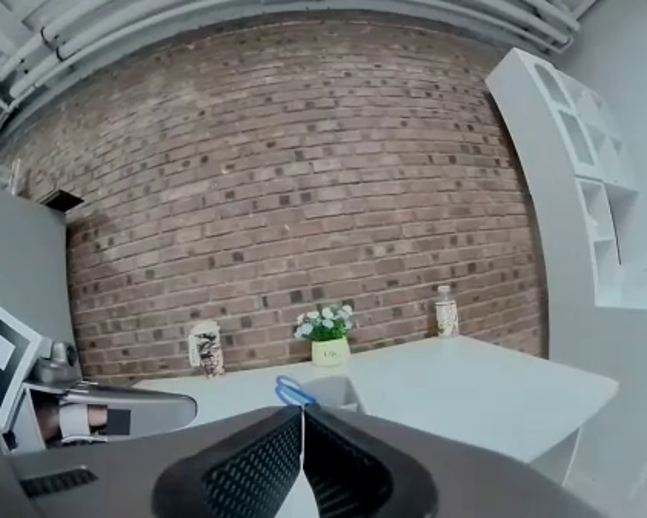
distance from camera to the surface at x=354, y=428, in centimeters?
7.6 cm
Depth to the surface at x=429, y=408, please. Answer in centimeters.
35.1 cm
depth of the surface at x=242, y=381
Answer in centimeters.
60.4 cm
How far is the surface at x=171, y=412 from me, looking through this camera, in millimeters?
137 mm
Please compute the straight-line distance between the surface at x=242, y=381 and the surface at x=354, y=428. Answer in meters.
0.658 m
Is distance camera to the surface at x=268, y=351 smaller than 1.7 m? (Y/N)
Y
